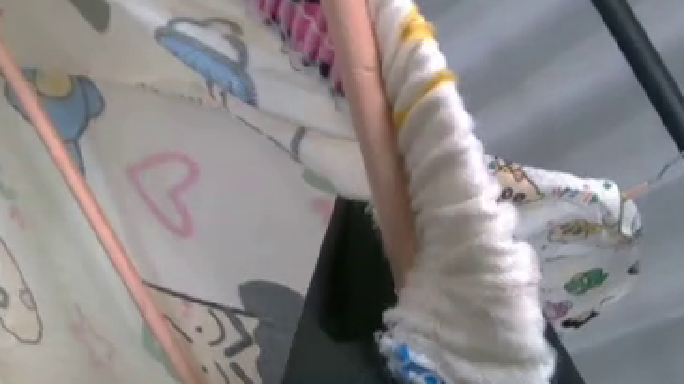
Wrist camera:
(1) What depth would a depth sensor at the camera report for the spot at pixel x=572, y=145? [millimetres] Leave out the unit.
Solution: 1096
(2) What depth would a depth sensor at the camera report for the spot at pixel x=660, y=6? [millimetres] Leave out the unit.
Solution: 963
(3) What depth would a depth sensor at the camera report for the spot at pixel x=482, y=6? [millimetres] Leave out the unit.
Solution: 1160
